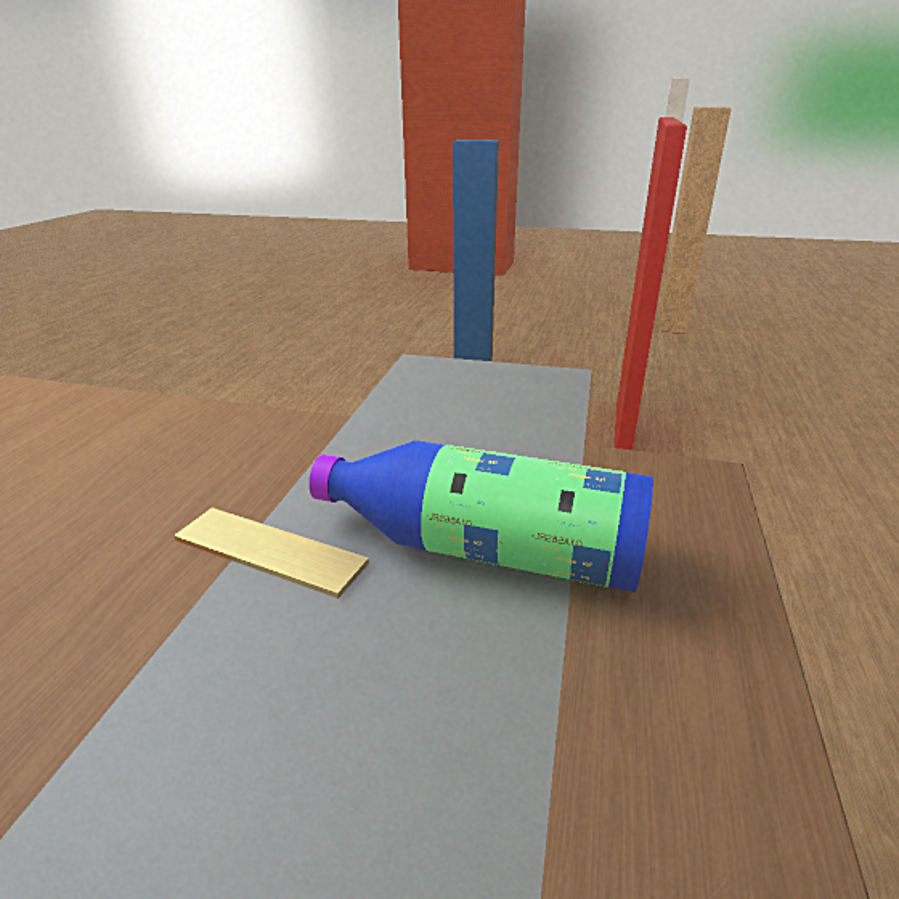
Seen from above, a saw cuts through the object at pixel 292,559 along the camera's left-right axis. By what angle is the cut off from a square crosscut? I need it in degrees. about 65 degrees
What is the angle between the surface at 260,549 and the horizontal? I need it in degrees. about 0 degrees
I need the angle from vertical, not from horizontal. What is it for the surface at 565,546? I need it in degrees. about 11 degrees
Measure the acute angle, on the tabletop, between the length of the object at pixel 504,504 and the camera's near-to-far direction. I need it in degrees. about 72 degrees
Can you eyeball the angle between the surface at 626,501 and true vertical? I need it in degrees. about 64 degrees
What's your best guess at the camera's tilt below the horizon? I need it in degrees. about 30 degrees
